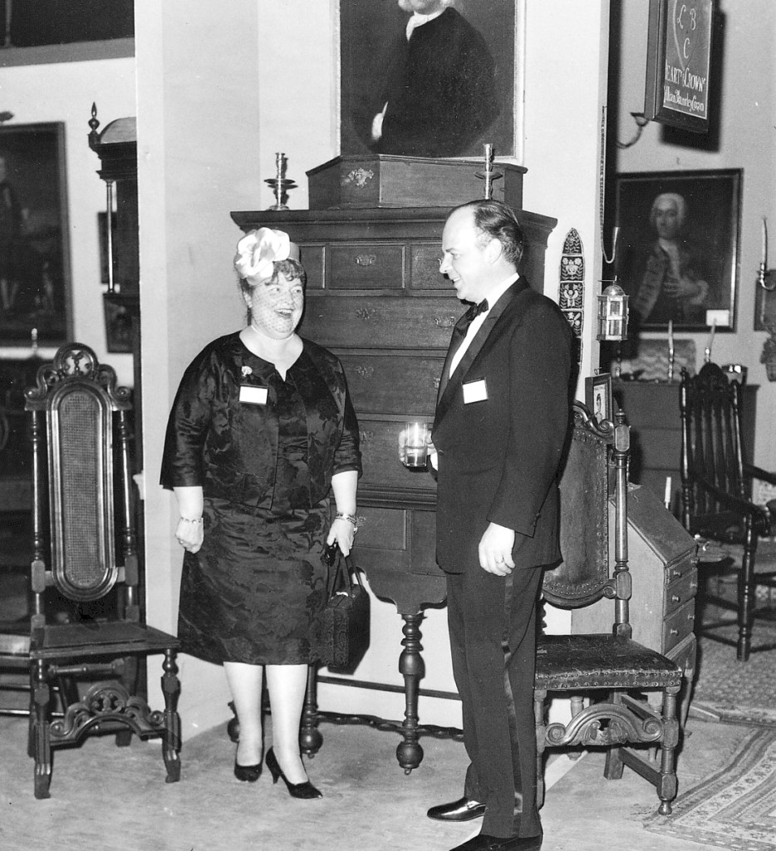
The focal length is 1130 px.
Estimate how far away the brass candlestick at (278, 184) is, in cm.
419.1
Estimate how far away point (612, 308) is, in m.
4.168
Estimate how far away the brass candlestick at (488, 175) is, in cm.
386.3
